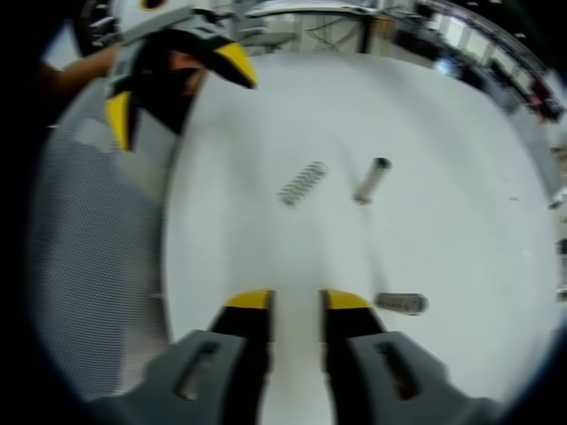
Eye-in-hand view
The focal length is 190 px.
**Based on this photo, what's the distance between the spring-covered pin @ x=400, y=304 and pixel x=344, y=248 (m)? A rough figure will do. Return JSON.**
{"estimate_m": 0.07}

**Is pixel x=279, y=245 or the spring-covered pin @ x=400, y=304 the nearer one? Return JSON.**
{"estimate": "spring-covered pin @ x=400, y=304"}

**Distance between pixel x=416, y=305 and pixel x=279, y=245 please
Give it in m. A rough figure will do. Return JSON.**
{"estimate_m": 0.12}

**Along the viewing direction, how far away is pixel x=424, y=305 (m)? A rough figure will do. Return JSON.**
{"estimate_m": 0.08}

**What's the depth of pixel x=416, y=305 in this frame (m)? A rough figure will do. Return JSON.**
{"estimate_m": 0.08}

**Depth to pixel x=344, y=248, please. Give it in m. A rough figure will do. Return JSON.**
{"estimate_m": 0.16}

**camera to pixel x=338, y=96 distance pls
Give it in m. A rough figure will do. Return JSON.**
{"estimate_m": 0.25}

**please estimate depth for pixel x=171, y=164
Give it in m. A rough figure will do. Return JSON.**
{"estimate_m": 0.21}

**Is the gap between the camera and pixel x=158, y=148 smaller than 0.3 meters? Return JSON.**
{"estimate": true}

